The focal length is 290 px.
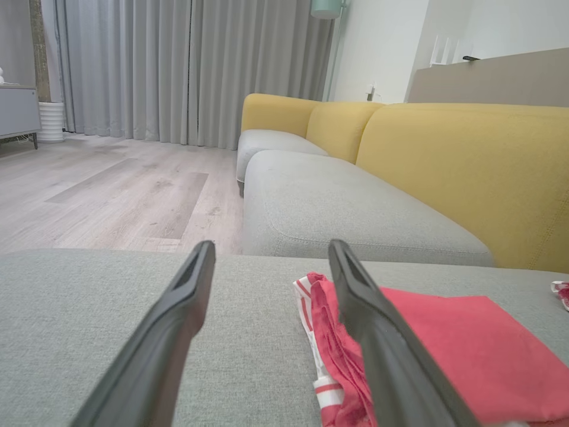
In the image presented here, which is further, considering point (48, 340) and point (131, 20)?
point (131, 20)

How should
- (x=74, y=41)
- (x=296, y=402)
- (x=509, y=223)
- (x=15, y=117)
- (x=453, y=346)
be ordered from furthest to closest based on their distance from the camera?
1. (x=74, y=41)
2. (x=15, y=117)
3. (x=509, y=223)
4. (x=453, y=346)
5. (x=296, y=402)

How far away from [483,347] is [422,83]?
1768 millimetres

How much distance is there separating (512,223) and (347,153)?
1.117 m

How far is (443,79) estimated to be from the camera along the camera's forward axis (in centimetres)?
149.9

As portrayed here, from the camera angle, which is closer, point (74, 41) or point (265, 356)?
point (265, 356)

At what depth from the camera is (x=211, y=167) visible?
2532 millimetres

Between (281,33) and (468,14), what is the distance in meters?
2.115

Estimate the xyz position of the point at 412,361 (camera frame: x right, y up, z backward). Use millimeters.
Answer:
(28, -32, -62)

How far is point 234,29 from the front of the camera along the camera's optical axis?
3180mm

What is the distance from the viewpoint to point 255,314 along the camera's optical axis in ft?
0.917

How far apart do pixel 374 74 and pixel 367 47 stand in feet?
1.176

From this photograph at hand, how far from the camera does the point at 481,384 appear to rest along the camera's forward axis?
198 millimetres

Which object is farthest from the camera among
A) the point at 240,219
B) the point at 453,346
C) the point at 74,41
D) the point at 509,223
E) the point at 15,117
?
the point at 74,41

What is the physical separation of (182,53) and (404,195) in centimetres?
317.2

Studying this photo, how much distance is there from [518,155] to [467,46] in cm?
134.4

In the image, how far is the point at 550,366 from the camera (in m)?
0.219

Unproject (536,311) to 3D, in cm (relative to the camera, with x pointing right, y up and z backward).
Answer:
(31.3, -12.2, -35.8)

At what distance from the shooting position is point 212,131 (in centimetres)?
349.5

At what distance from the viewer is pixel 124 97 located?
10.502 feet

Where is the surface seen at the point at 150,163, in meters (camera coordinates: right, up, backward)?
(-1.106, 0.409, -2.343)

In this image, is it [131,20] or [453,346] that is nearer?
[453,346]

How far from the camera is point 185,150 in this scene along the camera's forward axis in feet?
10.247
